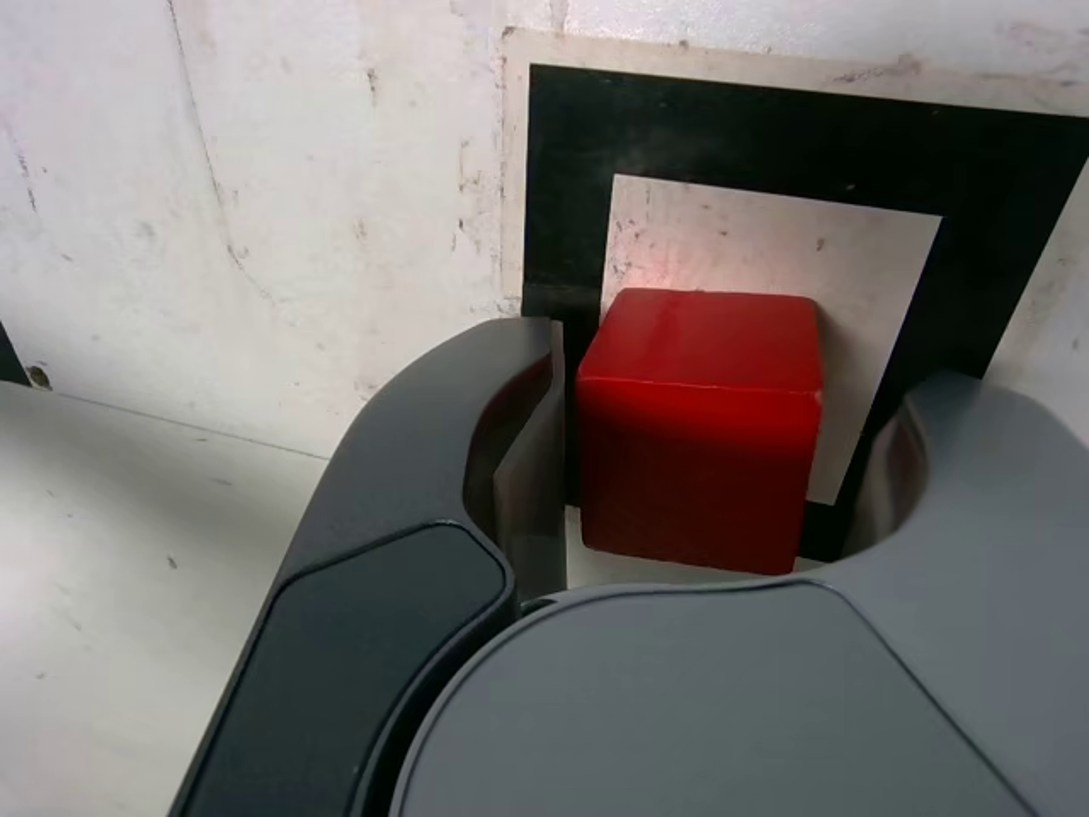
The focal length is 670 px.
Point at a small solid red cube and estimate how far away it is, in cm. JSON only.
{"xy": [698, 390], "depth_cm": 11.0}
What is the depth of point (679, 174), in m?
0.129
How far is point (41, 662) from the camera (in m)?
0.338
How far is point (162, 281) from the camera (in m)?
0.180
